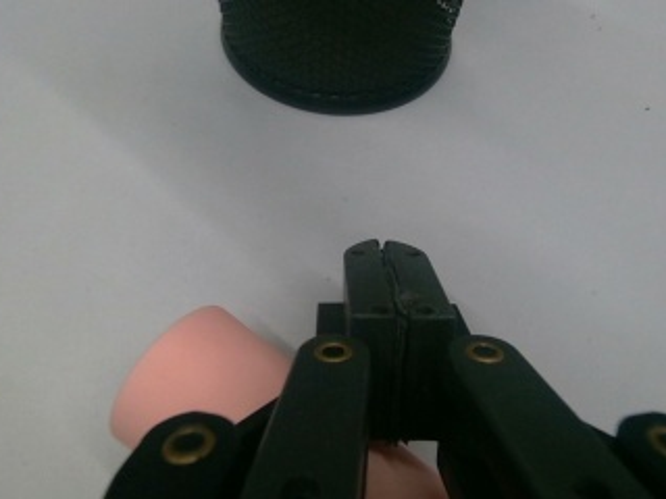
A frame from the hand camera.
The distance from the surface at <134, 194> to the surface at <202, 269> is 3 cm.
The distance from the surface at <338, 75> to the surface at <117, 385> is 10 cm.
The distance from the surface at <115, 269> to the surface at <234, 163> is 5 cm.
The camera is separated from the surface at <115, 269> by 12 cm.
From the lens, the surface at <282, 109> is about 15 cm away.
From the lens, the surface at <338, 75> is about 14 cm away.
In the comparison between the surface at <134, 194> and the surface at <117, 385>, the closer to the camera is the surface at <117, 385>.
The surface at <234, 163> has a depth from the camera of 14 cm.
